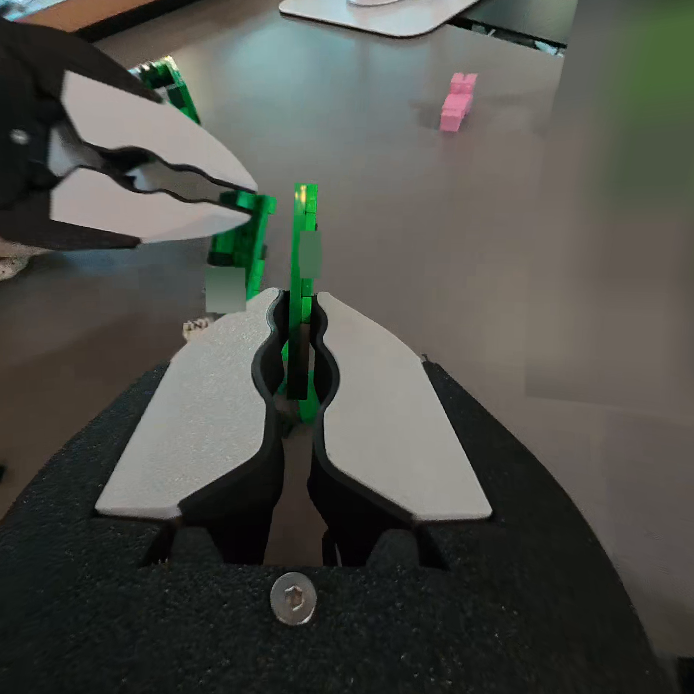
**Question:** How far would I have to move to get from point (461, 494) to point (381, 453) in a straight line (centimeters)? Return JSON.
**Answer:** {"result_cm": 1.5}

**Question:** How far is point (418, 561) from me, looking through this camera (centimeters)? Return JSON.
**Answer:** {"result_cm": 6.0}

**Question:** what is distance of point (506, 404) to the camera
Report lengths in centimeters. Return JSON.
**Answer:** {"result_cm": 18.9}

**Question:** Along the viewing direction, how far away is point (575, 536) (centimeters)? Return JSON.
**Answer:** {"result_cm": 6.7}

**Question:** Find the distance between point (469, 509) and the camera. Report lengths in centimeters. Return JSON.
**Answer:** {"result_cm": 6.8}

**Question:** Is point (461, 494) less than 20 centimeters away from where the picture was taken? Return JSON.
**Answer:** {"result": true}

